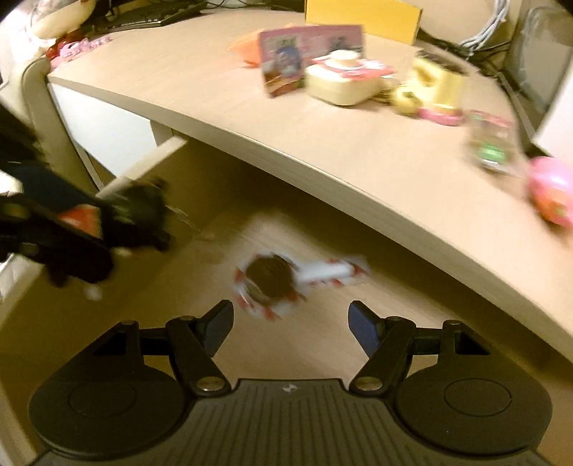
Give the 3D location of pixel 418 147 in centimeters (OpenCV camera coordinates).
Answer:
(10.0, -7.3, 18.3)

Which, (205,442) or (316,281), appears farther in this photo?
(316,281)

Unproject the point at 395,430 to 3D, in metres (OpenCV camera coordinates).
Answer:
(0.021, 0.038, 0.040)

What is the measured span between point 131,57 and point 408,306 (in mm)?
551

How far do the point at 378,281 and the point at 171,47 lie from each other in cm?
47.5

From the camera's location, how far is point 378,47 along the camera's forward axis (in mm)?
354

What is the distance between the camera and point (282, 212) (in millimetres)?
290

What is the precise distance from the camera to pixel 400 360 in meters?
0.065

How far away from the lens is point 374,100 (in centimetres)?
22.2

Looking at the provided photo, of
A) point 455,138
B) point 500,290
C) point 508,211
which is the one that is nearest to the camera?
point 500,290

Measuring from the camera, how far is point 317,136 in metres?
0.177

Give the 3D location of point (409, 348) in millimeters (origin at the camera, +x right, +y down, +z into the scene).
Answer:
(37, 34, 73)

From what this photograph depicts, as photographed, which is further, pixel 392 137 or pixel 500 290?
pixel 392 137

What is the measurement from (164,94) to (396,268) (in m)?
0.295

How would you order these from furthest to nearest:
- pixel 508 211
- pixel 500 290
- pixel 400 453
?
pixel 508 211, pixel 500 290, pixel 400 453

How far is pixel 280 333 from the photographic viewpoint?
0.220 meters

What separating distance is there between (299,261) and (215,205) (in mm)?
106

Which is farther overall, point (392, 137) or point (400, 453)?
point (392, 137)

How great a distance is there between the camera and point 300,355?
0.210m

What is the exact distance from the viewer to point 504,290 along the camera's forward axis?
12.2 centimetres

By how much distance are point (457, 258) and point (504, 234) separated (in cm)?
5.3

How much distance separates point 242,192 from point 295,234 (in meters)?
0.079

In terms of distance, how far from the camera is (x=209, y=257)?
25.6 centimetres
